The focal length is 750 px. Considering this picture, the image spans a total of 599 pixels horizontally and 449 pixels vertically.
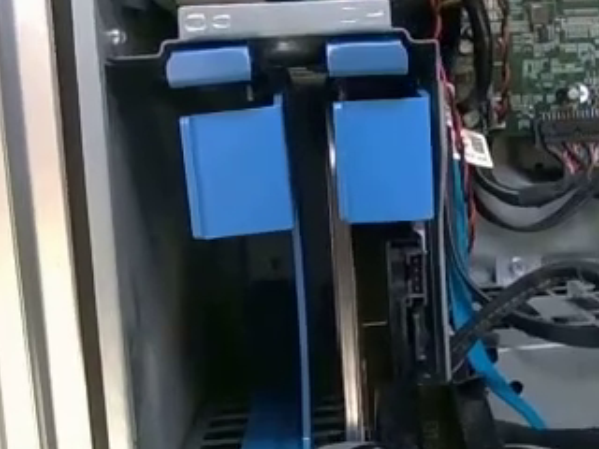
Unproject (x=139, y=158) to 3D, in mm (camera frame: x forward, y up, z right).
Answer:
(164, 15, -34)

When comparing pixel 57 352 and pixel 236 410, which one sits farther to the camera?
pixel 57 352

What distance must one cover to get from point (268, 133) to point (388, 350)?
55 mm

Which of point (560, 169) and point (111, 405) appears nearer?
point (111, 405)

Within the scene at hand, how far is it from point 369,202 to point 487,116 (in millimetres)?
153

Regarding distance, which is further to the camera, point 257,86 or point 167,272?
point 167,272

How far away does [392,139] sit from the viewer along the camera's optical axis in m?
0.16

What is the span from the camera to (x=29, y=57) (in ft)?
1.00

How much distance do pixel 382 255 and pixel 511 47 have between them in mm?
163

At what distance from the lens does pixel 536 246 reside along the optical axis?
12.30 inches

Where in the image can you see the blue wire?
(476, 356)

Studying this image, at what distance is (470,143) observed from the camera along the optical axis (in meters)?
0.25

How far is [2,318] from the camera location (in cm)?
31.3

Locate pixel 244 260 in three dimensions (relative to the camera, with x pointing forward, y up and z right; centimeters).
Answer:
(30.4, -1.4, -2.2)

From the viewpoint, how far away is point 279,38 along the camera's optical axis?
0.511ft

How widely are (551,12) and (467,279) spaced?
0.437 feet

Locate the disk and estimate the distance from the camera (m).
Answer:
(399, 268), 0.164 m

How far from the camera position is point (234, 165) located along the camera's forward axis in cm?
15.6

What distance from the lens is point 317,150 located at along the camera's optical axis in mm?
172
